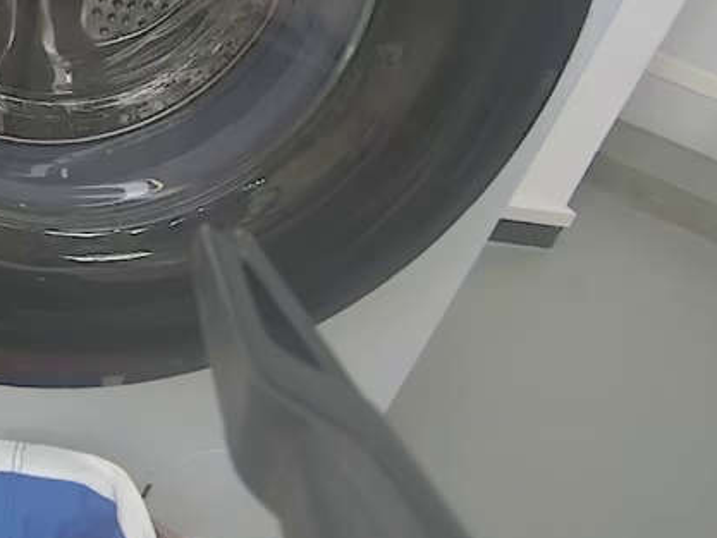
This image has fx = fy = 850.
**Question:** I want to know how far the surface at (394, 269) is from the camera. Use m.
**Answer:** 0.52 m

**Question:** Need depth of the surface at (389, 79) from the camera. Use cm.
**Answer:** 46 cm

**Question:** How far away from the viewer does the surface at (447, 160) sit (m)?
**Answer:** 0.49 m

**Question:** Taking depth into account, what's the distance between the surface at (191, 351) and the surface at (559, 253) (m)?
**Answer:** 1.09 m

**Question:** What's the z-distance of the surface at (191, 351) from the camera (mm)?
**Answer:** 496 mm

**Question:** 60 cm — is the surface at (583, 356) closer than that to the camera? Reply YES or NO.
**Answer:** NO

